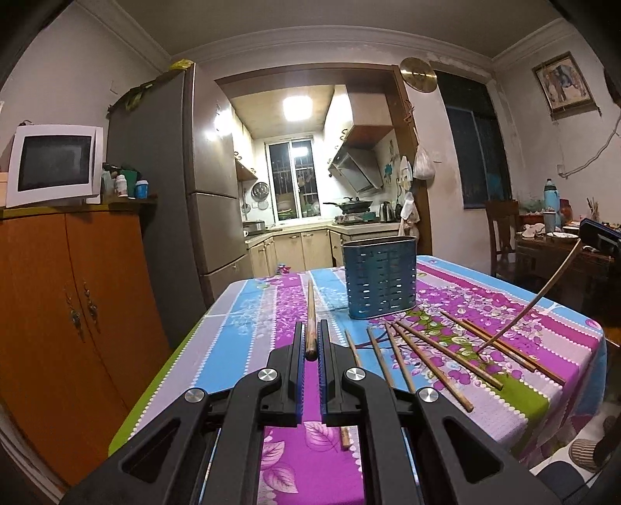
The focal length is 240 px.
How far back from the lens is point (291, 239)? About 327.5 cm from the camera.
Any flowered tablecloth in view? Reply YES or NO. YES
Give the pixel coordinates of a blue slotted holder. (379, 278)
